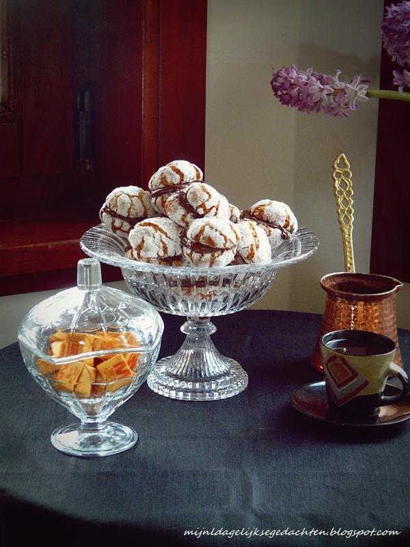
Input: Please compare the copper coffee pot at <354, 287> and the glass candy jar at <91, 358> and say which is nearer to the camera.
A: the copper coffee pot
B: the glass candy jar
Output: B
Input: Determine whether the candy jar lid at <90, 321> is located at a distance greater than 74 cm from the camera.
A: Yes
B: No
Output: A
Input: How far away from the viewer does the glass pedestal bowl at <197, 308> sit?
A: 52.2 cm
B: 114.3 cm
Output: B
